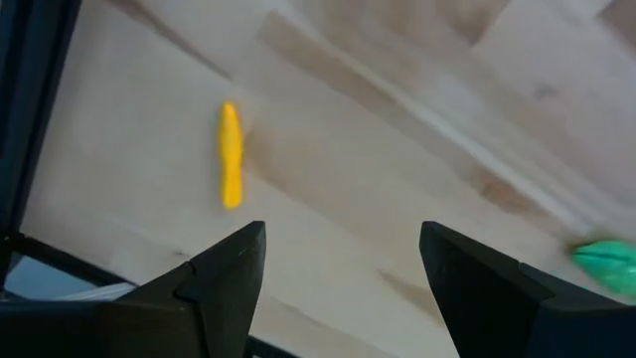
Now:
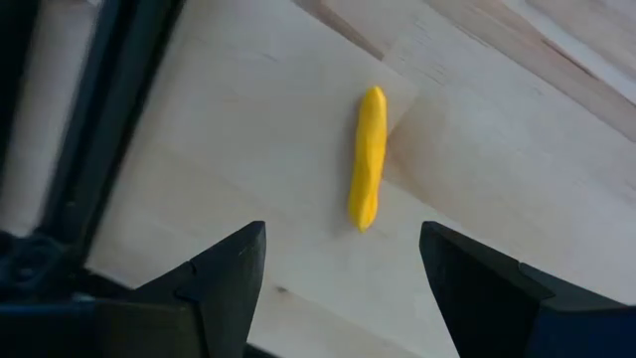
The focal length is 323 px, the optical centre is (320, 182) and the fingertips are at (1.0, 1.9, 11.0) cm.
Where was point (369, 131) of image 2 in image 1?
[228, 134]
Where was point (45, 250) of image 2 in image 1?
out of view
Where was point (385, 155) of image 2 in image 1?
[242, 153]
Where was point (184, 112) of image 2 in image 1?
[84, 115]
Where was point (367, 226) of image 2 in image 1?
[235, 205]
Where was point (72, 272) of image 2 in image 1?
[6, 236]
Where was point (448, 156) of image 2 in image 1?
[293, 156]
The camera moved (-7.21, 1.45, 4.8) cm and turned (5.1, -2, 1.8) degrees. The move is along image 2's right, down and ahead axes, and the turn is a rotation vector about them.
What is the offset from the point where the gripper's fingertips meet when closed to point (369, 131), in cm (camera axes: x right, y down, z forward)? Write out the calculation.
Match in image 1: (228, 134)
Lens distortion: small
Corrected for the turn = (228, 134) rotated by (-5.1, 2, -1.8) degrees = (240, 166)
Shift in x = 240 - 369 = -129 px
Pixels from centre = 240 - 320 = -80 px
Depth = (focal length * move right - pixels from centre * move ahead) / shift = (323 * (-7.21) - (-80) * 4.8) / (-129) = (-2328.83 - (-384)) / (-129) = -1944.83 / (-129) = 15.1 cm
Right of the camera = (x - centre x) * depth / focal length = (369 - 320) * 15.1 / 323 = 2.3 cm
Down from the camera = (y - centre y) * depth / focal length = (131 - 182) * 15.1 / 323 = -2.4 cm
Offset = (right, down, depth) - fingertips = (2.3, -2.4, 15.1) - (1.0, 1.9, 11.0) = (1.3, -4.3, 4.1) cm
Would the fingertips close on that exact spot? no
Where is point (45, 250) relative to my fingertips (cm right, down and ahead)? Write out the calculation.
Match in image 1: out of view, so can't triangulate
Estimated depth ≈ 15.5 cm
Right of the camera ≈ -13.4 cm
Down from the camera ≈ 3.3 cm
Offset = (right, down, depth) - fingertips = (-13.4, 3.3, 15.5) - (1.0, 1.9, 11.0) = (-14.4, 1.4, 4.5) cm
Would the fingertips close on that exact spot? no
